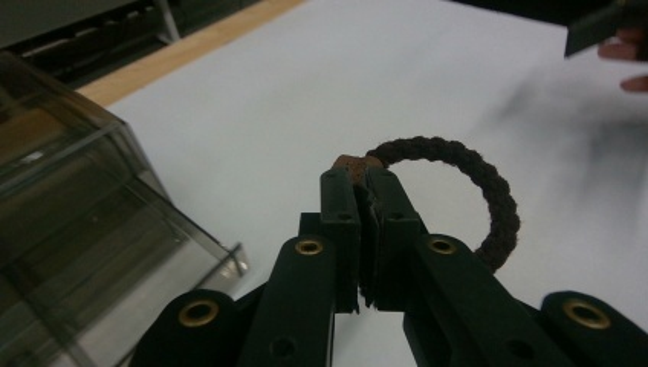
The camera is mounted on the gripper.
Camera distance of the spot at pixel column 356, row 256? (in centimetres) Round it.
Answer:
8
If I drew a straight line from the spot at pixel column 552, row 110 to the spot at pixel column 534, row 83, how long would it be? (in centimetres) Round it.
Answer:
5
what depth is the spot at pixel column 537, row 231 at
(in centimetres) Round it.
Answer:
23
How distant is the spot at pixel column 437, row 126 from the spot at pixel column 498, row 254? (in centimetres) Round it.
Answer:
24
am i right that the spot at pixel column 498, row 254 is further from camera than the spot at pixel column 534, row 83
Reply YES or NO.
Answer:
NO
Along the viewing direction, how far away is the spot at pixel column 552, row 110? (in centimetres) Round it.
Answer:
32
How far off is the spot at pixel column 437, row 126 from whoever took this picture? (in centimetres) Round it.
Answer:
31
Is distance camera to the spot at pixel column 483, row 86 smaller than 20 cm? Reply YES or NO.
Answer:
NO
